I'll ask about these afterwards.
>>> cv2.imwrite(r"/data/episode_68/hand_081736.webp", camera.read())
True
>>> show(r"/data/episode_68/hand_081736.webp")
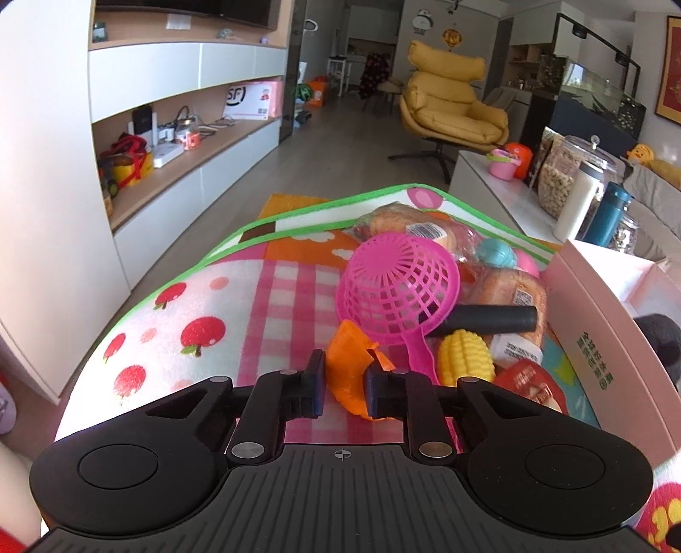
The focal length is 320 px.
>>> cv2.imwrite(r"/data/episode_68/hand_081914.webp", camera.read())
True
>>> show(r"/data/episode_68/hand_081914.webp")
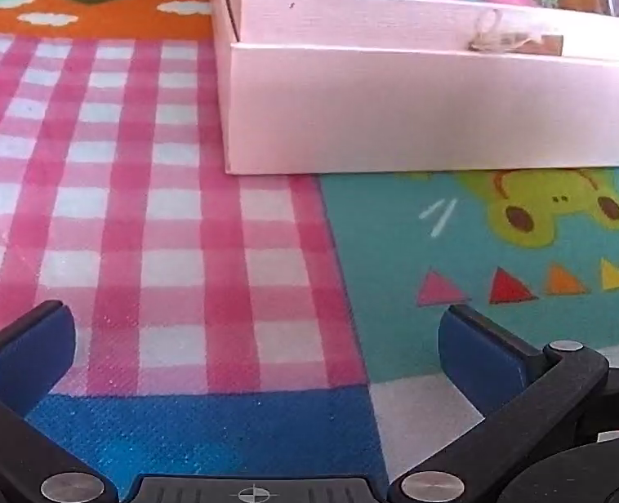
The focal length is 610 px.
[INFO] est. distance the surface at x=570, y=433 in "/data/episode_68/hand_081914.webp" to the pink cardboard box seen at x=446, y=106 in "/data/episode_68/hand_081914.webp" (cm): 14.5
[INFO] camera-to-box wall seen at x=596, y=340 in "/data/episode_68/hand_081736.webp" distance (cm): 17.4
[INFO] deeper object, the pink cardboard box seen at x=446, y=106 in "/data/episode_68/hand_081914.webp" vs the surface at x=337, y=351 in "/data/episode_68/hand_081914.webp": pink cardboard box seen at x=446, y=106 in "/data/episode_68/hand_081914.webp"
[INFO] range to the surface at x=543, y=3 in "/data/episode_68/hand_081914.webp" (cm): 24.2
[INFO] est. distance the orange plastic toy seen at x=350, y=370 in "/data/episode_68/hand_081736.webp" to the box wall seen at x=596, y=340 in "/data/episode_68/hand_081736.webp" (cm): 19.0
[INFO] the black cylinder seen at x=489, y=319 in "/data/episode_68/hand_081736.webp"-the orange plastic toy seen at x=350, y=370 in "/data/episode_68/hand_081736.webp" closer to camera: orange plastic toy
